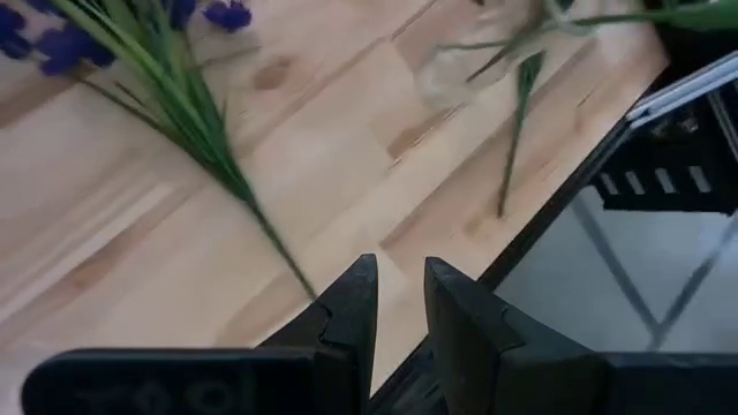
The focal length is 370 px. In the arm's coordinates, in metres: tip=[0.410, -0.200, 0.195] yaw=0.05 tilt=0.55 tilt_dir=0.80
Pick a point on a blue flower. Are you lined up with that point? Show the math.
Blue flower: pixel (228, 19)
Going straight down, the gripper lands at: (281, 239)
Offset right in the picture ≈ -0.040 m
Offset up in the picture ≈ 0.154 m
Picture right, in the arm's axes = (cos(yaw), sin(yaw)) = (cos(0.05), sin(0.05)) = (0.999, 0.050)
Picture up, in the arm's axes = (-sin(yaw), cos(yaw)) = (-0.050, 0.999)
Move = offset right × picture right + offset up × picture up = -0.040 × (0.999, 0.050) + 0.154 × (-0.050, 0.999) = (-0.048, 0.152) m
Target = tip + move = (0.410, -0.200) + (-0.048, 0.152) = (0.362, -0.048) m
Length of the move = √((-0.048)² + 0.152²) = 0.159 m
Lined up (within 0.02 m)? 0.159 ≥ 0.02, so no
